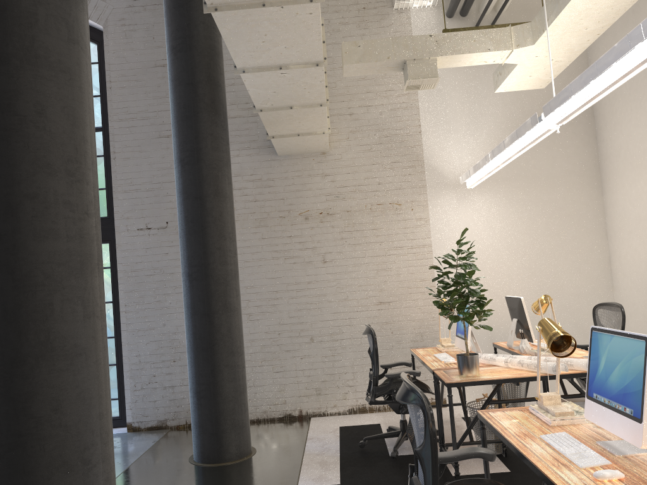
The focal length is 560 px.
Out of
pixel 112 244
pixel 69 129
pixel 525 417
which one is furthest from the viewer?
pixel 112 244

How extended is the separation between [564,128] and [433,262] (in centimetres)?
215

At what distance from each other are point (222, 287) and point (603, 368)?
3.37m

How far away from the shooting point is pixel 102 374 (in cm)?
213

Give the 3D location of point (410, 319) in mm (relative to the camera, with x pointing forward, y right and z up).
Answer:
(6338, 983, -778)

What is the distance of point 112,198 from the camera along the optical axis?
6.77m

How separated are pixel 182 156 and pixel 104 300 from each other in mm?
3075

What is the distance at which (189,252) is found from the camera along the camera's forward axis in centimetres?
503

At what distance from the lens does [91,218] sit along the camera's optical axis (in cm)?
215

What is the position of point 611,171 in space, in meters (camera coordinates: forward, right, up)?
(6.13, 3.15, 0.87)

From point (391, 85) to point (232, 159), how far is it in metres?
2.03

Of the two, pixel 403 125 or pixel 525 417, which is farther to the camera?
pixel 403 125

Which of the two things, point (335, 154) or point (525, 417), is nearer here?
point (525, 417)

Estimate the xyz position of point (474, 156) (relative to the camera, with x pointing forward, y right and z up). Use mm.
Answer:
(6419, 1726, 1080)

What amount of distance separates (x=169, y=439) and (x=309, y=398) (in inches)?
61.0

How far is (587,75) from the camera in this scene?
9.77 feet

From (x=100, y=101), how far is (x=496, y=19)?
4.77m

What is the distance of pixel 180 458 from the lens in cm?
515

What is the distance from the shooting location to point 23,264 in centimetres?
193

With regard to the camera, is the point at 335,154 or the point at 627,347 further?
the point at 335,154

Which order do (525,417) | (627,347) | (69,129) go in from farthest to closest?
(525,417)
(627,347)
(69,129)

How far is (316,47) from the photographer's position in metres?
3.58

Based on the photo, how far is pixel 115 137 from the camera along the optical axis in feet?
21.5
